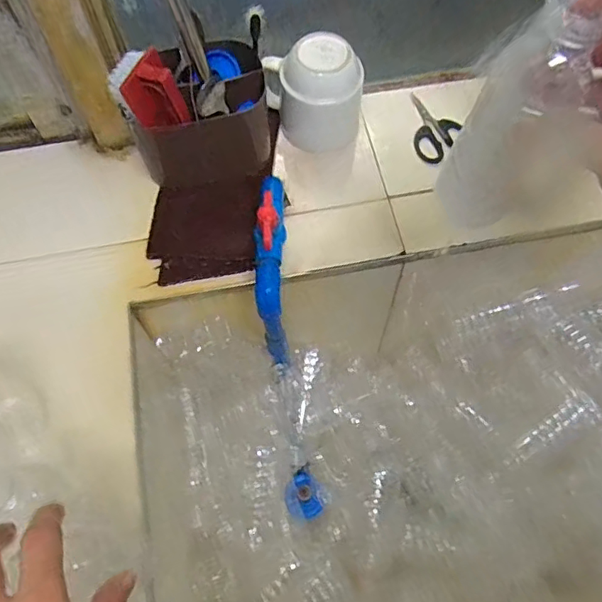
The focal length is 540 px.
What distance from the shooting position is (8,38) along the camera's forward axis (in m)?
0.56

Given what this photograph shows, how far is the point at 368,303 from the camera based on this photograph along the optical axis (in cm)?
82.4

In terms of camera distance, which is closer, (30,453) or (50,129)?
(30,453)

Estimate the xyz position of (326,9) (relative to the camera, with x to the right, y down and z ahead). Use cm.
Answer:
(3.0, -33.4, 62.2)

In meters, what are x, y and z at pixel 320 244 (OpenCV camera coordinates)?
(0.023, -0.066, 0.634)

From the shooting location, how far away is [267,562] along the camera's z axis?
67.6 cm

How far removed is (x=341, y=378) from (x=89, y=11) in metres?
0.58

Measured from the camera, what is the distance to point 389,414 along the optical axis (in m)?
0.82

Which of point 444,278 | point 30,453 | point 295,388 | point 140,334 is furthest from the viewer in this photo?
point 444,278

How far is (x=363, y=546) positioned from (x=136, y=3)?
0.71 meters

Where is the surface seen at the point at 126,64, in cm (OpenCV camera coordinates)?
(-16.5, -22.4, 51.3)

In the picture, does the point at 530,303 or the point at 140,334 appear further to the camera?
the point at 530,303

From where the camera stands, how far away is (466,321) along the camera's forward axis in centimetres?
75.8

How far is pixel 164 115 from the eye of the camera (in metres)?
0.55

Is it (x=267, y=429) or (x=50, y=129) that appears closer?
(x=50, y=129)

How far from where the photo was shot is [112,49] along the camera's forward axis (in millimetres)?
583

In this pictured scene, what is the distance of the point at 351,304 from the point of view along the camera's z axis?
0.83m

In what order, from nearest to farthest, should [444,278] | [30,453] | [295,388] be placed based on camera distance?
[30,453], [295,388], [444,278]

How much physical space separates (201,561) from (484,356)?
507 mm

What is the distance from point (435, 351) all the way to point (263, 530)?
37.4cm

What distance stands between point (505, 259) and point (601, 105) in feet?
1.59

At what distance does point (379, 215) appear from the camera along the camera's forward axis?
0.65m

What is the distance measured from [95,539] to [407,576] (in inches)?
16.35
